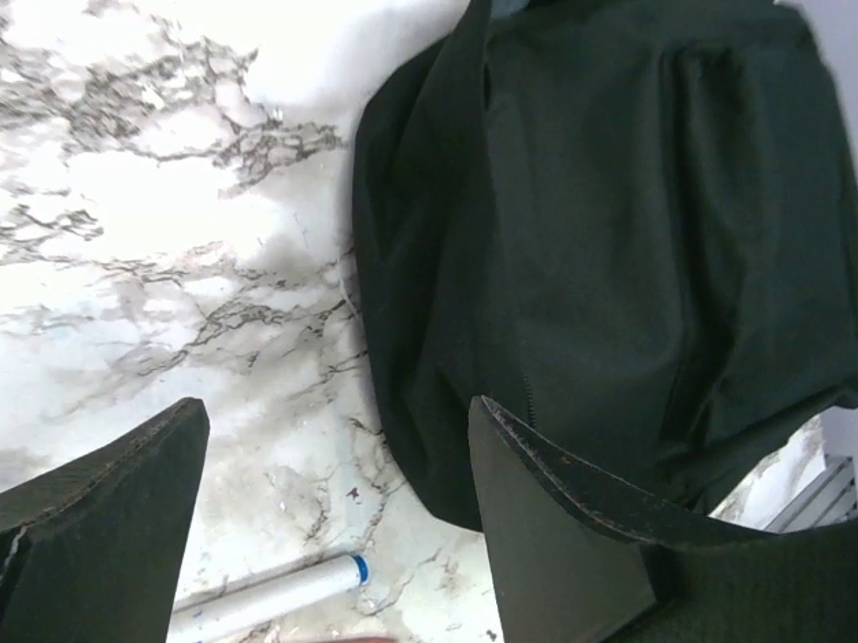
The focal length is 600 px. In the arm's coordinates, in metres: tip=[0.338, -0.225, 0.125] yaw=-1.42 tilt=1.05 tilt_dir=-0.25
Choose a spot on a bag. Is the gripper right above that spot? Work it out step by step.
Bag: pixel (611, 250)
Spot straight below the gripper: (186, 394)
Offset right in the image ≈ 0.210 m
Offset up in the image ≈ 0.074 m
Image right, in the arm's axes = (cos(yaw), sin(yaw)) = (cos(-1.42), sin(-1.42)) = (0.150, -0.989)
Image up, in the arm's axes = (-sin(yaw), cos(yaw)) = (0.989, 0.150)
Move = offset right * image right + offset up * image up = 0.210 * (0.150, -0.989) + 0.074 * (0.989, 0.150) = (0.105, -0.197) m
New position = tip + move = (0.338, -0.225) + (0.105, -0.197) = (0.443, -0.422) m
Length of the move = sqrt(0.105^2 + (-0.197)^2) = 0.223 m
Lined up (within 0.02 m)? 0.223 >= 0.02, so no
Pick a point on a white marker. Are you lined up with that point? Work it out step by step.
White marker: pixel (263, 602)
Spot straight below the gripper: (186, 394)
Offset right in the image ≈ 0.032 m
Offset up in the image ≈ -0.088 m
Image right, in the arm's axes = (cos(yaw), sin(yaw)) = (cos(-1.42), sin(-1.42)) = (0.150, -0.989)
Image up, in the arm's axes = (-sin(yaw), cos(yaw)) = (0.989, 0.150)
Move = offset right * image right + offset up * image up = 0.032 * (0.150, -0.989) + (-0.088) * (0.989, 0.150) = (-0.082, -0.045) m
New position = tip + move = (0.338, -0.225) + (-0.082, -0.045) = (0.256, -0.270) m
Length of the move = sqrt((-0.082)^2 + (-0.045)^2) = 0.094 m
Lined up (within 0.02 m)? 0.094 >= 0.02, so no
